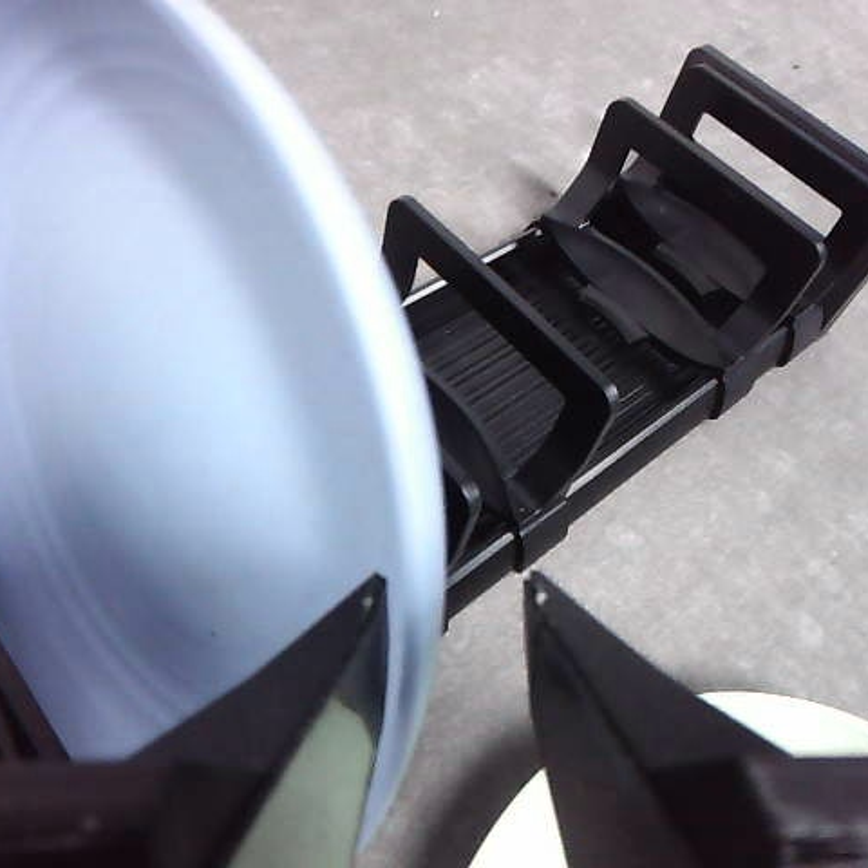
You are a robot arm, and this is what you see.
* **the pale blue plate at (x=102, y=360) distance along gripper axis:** 76 mm.
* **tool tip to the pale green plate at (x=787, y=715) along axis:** 90 mm.
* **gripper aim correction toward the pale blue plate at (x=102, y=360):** Left: 85 mm / up: 19 mm.
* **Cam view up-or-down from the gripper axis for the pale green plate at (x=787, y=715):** Down.
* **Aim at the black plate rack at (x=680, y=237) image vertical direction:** Up.
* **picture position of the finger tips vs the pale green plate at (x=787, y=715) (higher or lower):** Higher.
